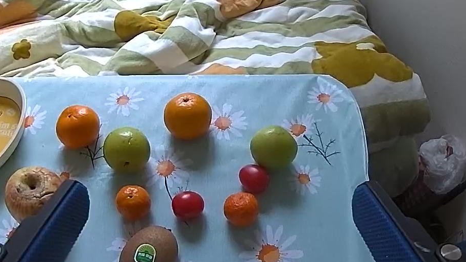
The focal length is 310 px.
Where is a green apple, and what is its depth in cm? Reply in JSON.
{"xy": [126, 149], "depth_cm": 32.6}
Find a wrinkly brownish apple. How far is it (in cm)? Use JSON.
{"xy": [29, 189], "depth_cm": 27.5}
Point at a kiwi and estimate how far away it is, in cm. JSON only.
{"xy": [149, 255], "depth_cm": 25.3}
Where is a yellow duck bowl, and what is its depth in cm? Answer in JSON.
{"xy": [16, 99], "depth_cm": 41.1}
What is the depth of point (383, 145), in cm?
58.2
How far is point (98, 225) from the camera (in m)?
0.305
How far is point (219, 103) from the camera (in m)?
0.432
